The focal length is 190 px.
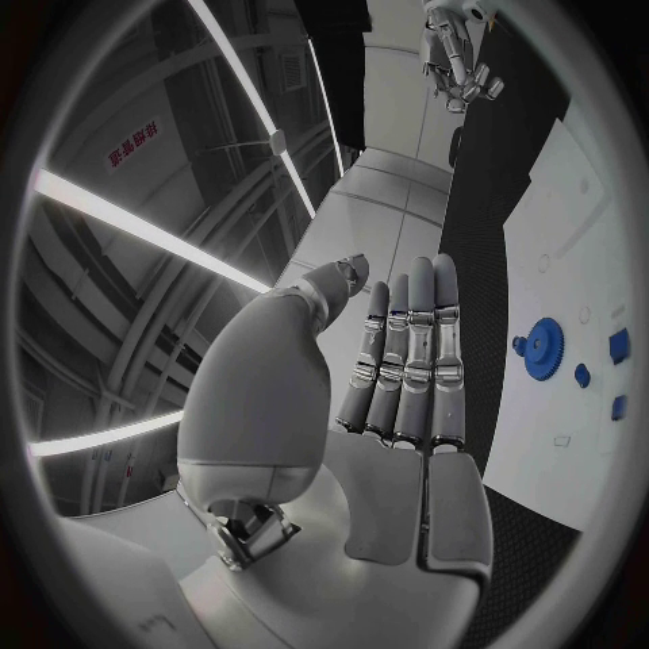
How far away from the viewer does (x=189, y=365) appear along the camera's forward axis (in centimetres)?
202.4

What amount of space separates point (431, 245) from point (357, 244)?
68.6 cm

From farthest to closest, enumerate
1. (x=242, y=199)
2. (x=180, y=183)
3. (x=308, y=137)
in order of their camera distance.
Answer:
(x=308, y=137)
(x=242, y=199)
(x=180, y=183)

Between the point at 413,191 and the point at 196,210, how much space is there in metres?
2.52

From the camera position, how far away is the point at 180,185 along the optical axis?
1427 mm

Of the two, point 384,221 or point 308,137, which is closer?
point 384,221

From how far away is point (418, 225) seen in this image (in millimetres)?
1542

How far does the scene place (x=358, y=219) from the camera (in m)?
1.65

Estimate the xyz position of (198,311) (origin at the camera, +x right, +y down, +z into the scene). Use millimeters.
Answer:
(-1454, -113, 1742)

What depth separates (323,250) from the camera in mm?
1521

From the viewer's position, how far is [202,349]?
2089mm

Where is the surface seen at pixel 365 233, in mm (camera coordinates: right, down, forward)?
(346, -670, 1579)

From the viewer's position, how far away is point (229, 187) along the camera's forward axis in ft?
6.81

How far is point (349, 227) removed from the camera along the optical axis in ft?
5.34

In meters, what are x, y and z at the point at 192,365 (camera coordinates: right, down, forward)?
(-1.844, 0.453, 2.065)

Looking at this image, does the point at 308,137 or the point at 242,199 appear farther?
the point at 308,137

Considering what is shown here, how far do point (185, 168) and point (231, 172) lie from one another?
750 mm

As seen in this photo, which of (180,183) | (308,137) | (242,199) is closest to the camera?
(180,183)

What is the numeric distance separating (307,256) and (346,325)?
0.62 metres

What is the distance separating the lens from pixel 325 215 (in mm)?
1702

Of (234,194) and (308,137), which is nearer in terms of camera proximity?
(234,194)

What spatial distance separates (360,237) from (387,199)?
582 millimetres

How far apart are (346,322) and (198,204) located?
2.07 m
